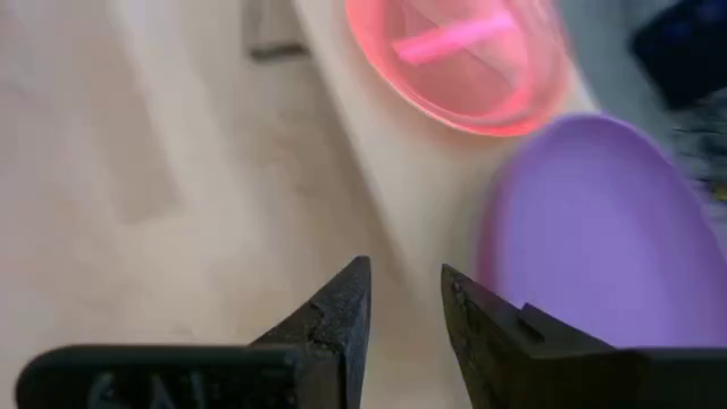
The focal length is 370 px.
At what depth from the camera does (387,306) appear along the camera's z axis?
0.340 m

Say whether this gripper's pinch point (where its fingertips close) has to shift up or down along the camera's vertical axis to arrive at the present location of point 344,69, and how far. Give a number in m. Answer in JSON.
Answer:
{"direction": "up", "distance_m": 0.097}

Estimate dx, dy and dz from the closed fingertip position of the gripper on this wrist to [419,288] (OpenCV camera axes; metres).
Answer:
(0.018, 0.025, 0.086)

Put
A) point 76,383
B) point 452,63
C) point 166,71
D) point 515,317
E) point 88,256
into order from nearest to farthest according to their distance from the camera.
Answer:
1. point 76,383
2. point 515,317
3. point 452,63
4. point 88,256
5. point 166,71

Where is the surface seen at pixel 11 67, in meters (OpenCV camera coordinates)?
(-0.279, -0.109, 0.288)

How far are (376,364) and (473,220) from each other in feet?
0.591

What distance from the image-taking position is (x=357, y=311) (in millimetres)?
75

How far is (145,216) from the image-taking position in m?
0.294

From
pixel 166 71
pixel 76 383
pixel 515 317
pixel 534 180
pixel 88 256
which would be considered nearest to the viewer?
pixel 76 383

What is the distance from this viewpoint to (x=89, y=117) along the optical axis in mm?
297

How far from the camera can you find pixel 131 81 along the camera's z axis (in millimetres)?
314

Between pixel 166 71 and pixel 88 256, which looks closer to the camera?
pixel 88 256

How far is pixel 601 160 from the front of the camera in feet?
0.744

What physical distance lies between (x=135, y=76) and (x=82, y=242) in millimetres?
146

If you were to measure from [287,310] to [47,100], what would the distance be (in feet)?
0.841

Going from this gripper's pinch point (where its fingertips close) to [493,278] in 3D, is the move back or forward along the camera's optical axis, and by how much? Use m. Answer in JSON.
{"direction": "forward", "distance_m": 0.074}

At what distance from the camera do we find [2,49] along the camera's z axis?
0.289 metres

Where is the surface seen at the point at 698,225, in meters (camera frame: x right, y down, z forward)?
(0.211, 0.013, 0.231)

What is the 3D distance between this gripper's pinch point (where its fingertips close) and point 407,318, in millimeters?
251

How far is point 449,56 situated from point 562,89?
0.269 ft

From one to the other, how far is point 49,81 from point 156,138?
90 millimetres

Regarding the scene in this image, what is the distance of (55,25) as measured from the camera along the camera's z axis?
304 millimetres

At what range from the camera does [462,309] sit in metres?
0.085

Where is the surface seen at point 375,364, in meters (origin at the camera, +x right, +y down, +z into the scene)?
(0.009, 0.140, 0.324)

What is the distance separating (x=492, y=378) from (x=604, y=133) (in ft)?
0.703

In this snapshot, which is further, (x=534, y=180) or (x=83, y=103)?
(x=83, y=103)

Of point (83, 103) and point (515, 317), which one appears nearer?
point (515, 317)
